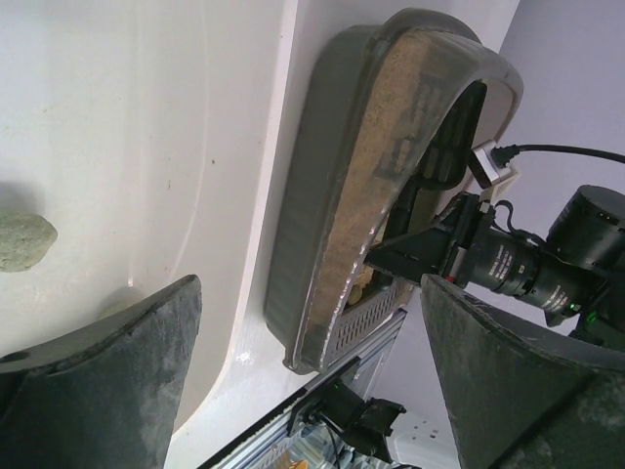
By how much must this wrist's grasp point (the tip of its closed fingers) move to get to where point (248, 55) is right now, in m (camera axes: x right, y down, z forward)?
(-0.027, -0.098, 0.017)

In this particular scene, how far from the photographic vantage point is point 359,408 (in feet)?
2.07

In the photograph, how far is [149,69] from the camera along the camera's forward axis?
0.634 ft

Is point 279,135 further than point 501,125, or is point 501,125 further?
point 501,125

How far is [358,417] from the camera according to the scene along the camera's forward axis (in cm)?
61.8

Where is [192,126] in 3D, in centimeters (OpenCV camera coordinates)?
(-6.4, -5.7, 19.9)

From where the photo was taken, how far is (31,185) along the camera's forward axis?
0.18m

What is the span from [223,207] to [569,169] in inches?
26.95

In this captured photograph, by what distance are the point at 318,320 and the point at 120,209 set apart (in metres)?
0.19

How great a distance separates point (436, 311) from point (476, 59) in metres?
0.20

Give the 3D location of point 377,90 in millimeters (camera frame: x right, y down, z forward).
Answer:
(43, -99, 260)

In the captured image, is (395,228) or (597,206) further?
(395,228)

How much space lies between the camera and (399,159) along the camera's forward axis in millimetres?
269

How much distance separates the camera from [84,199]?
20.0 cm

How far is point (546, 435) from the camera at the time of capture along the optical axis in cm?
7.0

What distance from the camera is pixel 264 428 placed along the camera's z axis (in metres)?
0.54

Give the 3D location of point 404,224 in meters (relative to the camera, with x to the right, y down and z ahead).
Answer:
(0.106, -0.013, 0.454)

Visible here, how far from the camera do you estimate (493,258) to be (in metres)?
0.34

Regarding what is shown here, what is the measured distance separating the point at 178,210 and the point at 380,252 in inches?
8.39

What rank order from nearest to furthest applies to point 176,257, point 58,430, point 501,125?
1. point 58,430
2. point 176,257
3. point 501,125

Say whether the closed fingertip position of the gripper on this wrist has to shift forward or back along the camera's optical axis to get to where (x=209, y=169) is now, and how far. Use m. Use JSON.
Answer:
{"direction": "forward", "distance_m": 0.052}

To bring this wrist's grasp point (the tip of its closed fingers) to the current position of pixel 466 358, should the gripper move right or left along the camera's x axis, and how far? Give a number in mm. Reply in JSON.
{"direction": "right", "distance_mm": 44}

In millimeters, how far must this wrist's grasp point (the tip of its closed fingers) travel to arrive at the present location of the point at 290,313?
203

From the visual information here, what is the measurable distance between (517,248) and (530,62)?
0.49 meters

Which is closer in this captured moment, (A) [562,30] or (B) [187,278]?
(B) [187,278]

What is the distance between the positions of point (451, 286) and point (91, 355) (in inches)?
4.06

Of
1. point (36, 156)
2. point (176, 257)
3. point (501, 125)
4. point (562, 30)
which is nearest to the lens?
point (36, 156)
